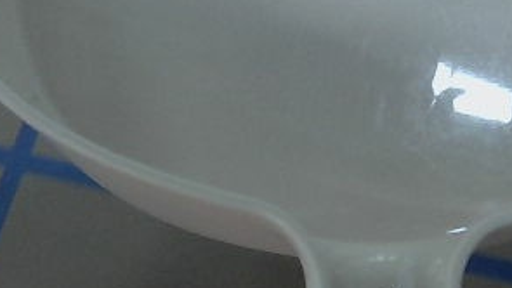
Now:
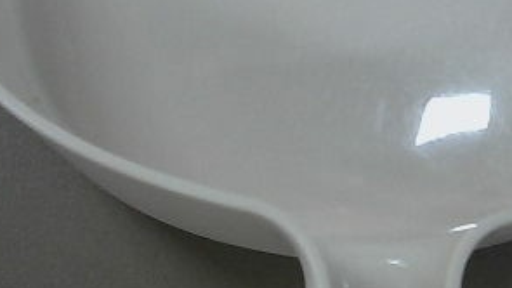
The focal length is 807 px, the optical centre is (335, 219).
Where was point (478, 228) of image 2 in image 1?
moved
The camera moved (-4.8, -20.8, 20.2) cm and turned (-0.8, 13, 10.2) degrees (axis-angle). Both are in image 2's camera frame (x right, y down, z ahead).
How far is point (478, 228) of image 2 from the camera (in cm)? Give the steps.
Match in image 1: it moved, so can't triangulate
Estimated depth ≈ 16.6 cm
